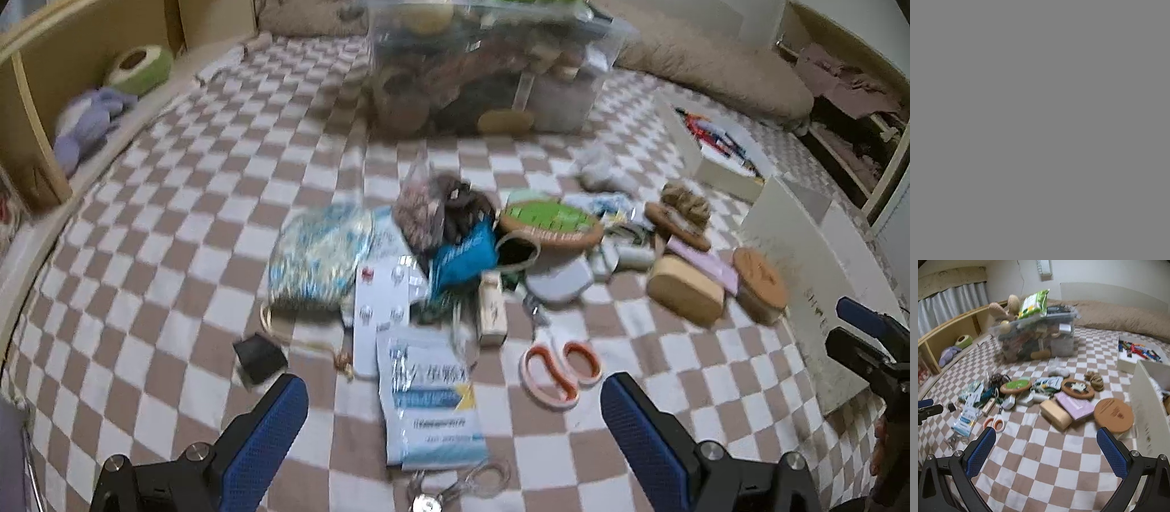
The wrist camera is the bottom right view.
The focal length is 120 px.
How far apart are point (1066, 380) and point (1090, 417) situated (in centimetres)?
12.9

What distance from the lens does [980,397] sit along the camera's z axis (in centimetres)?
36.1

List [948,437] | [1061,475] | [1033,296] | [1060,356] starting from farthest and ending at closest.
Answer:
[1060,356] → [1033,296] → [948,437] → [1061,475]

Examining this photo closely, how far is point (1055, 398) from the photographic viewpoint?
1.026 ft

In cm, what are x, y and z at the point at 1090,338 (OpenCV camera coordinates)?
(26.3, -27.7, 62.2)

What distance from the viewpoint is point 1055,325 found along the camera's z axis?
0.424 meters

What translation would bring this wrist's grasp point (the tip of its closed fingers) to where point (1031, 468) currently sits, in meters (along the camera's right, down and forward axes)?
(-0.030, 0.115, 0.066)

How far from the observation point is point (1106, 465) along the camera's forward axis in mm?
169

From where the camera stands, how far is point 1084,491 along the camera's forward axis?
138mm

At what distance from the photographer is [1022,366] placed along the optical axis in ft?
1.671

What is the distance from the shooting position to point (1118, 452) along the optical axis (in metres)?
0.063

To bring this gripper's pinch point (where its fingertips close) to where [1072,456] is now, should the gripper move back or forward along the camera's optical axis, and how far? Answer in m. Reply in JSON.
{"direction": "forward", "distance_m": 0.074}

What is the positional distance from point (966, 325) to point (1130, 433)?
1.359 m

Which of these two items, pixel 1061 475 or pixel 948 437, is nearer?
pixel 1061 475

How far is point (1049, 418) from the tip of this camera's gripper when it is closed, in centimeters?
14.8

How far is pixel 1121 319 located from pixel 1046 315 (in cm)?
64.2

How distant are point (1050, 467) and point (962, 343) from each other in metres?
1.007

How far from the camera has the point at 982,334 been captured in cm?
108.8

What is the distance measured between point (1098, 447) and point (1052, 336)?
418 mm

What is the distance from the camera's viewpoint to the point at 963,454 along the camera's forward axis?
0.060m

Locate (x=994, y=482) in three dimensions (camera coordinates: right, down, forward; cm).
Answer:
(-10.3, 19.3, 16.7)

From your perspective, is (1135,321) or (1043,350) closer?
(1043,350)

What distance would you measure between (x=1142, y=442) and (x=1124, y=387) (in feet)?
0.659

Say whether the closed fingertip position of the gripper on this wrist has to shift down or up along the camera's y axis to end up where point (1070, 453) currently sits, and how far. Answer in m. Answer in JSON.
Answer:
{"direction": "down", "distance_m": 0.088}

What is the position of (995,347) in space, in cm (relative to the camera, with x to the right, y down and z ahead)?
(-31.8, -25.9, 72.1)

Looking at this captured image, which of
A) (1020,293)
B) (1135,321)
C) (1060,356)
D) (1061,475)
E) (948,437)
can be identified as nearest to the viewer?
(1061,475)
